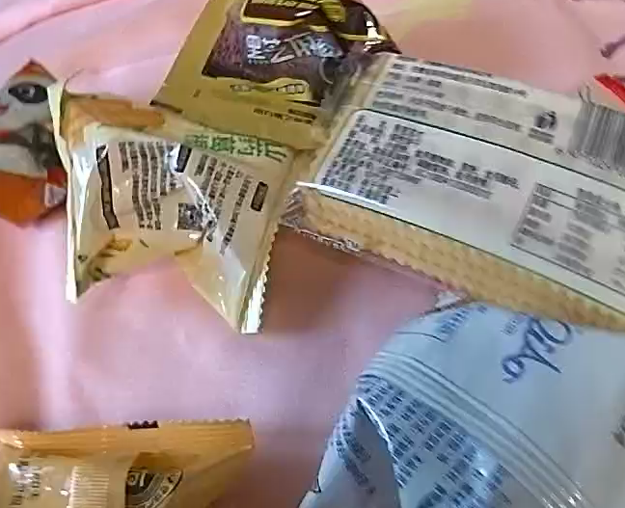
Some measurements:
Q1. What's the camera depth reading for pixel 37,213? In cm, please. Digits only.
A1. 20.8

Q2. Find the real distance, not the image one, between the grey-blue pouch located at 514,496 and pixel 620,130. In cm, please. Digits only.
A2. 9.0

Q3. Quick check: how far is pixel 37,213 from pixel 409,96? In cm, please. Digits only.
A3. 14.3

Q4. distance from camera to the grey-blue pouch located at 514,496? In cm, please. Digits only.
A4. 8.4

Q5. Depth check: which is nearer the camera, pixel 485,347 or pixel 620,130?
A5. pixel 485,347

